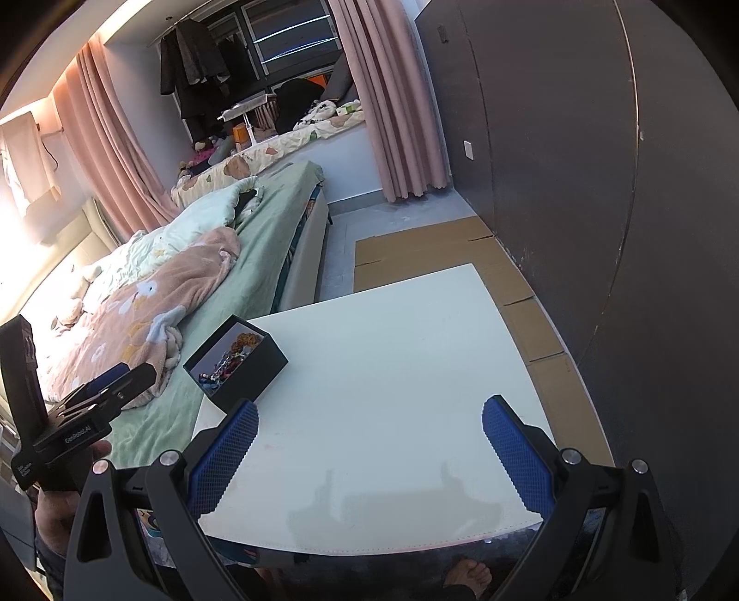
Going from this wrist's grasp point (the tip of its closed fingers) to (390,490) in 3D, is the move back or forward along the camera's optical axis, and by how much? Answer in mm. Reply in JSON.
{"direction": "forward", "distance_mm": 103}

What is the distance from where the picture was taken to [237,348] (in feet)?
1.329

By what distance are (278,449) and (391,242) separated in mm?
1265

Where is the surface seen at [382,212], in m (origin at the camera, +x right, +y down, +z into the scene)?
(0.083, -0.659, 1.707)

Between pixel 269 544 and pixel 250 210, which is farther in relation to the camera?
pixel 250 210

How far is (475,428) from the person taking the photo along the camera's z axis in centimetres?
25.1

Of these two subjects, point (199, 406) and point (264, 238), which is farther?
point (264, 238)

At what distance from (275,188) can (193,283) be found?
2.495 ft

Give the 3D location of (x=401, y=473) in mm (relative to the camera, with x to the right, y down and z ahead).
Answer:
(31, 150, 243)

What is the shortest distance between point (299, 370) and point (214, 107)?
2509 mm

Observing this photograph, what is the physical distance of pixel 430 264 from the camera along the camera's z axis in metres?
1.197

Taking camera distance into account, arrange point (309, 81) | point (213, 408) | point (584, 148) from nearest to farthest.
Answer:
point (213, 408), point (584, 148), point (309, 81)

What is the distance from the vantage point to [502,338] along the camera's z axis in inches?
12.28

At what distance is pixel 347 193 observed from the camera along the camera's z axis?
1.771 m

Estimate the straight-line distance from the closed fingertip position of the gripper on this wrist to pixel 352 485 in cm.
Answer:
17.5

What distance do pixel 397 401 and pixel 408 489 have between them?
0.331 feet

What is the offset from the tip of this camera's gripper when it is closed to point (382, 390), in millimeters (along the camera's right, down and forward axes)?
(14, 48, 189)

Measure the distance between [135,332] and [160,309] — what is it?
81mm

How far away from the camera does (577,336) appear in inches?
26.01

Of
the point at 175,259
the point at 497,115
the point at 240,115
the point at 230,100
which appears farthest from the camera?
the point at 230,100

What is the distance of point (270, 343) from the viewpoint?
1.175 ft

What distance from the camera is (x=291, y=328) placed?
1.445ft

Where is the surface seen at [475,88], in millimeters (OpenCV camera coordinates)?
(423, -906, 790)

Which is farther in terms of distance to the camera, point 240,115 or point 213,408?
point 240,115

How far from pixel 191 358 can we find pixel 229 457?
0.355 m

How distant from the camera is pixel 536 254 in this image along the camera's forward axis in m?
0.839

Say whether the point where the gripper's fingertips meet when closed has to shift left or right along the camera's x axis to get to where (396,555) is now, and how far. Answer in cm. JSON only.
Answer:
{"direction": "right", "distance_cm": 2.3}
